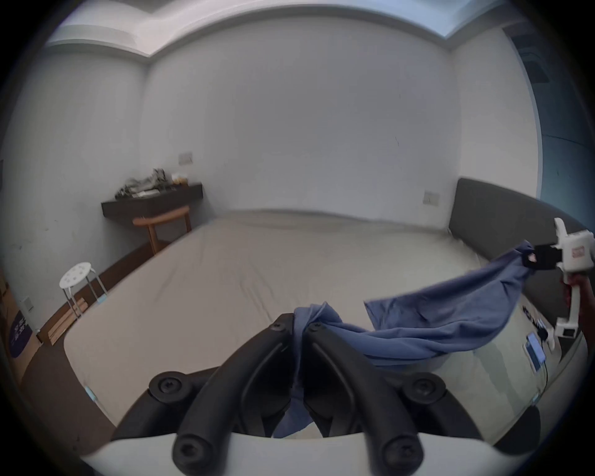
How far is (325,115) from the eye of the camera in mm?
1089

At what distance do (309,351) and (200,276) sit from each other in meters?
0.651

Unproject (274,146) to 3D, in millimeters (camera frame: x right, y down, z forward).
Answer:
(-177, -711, 1226)

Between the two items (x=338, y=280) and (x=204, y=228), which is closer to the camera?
(x=338, y=280)

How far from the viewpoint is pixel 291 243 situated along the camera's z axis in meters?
0.901

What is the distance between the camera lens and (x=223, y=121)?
116.8 cm

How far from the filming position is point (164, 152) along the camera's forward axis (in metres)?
1.301

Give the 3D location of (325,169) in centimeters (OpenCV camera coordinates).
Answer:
(21.2, -52.5, 125.6)

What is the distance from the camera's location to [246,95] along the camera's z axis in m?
1.067

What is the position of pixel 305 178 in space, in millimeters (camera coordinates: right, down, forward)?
(56, -467, 1301)

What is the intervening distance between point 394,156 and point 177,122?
1953mm

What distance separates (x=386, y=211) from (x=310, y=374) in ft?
4.805

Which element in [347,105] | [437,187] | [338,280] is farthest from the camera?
[437,187]

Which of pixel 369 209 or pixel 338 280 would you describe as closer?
pixel 338 280

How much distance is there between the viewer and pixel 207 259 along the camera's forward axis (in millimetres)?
714

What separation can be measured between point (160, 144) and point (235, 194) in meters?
1.061

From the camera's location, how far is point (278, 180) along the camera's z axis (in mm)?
1331

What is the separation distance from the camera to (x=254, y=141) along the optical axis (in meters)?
1.225

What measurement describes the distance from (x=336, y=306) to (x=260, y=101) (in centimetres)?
146.1

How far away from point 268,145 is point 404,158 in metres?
1.077

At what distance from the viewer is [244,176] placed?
1.347 meters

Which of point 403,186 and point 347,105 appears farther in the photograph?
point 403,186

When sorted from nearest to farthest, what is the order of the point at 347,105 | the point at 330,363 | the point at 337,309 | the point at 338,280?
the point at 330,363 < the point at 337,309 < the point at 338,280 < the point at 347,105
